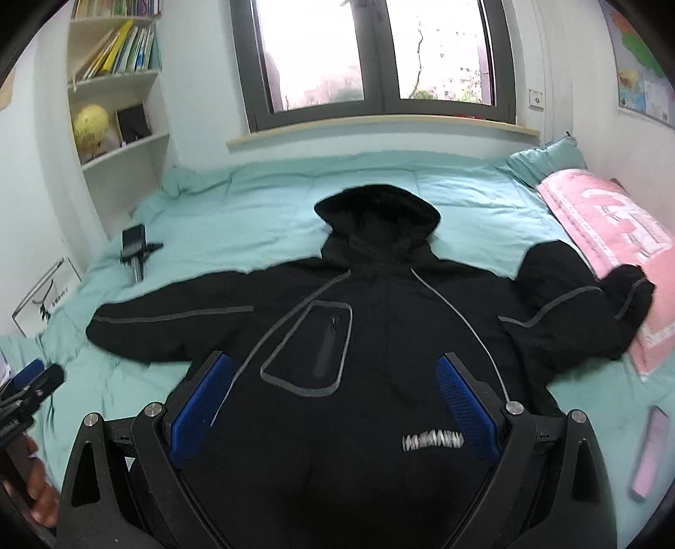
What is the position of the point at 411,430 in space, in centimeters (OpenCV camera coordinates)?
(8.4, 16.8, 24.7)

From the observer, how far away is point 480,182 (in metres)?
0.780

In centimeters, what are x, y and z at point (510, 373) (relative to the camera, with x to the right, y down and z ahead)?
(23.7, 12.7, 27.7)

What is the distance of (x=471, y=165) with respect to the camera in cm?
84.4

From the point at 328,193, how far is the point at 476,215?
48.7cm

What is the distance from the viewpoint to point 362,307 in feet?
1.409

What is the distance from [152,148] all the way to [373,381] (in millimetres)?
1533

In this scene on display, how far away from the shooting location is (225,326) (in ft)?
1.295

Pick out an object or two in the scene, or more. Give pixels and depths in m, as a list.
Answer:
- big black hooded cloth jacket (380, 338): 0.373 m
- mint-green quilted cotton bed cover (253, 219): 0.761 m

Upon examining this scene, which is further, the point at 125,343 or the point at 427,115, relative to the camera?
the point at 427,115

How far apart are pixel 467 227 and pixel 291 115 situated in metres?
0.924

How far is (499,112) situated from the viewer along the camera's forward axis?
0.832 metres

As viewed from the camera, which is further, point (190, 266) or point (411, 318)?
point (190, 266)

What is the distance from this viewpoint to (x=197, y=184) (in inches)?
40.94

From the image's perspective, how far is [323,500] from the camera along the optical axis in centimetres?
19.5

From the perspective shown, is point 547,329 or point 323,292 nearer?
point 547,329

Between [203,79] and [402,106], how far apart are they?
93.6 centimetres

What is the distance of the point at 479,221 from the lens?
2.017 ft
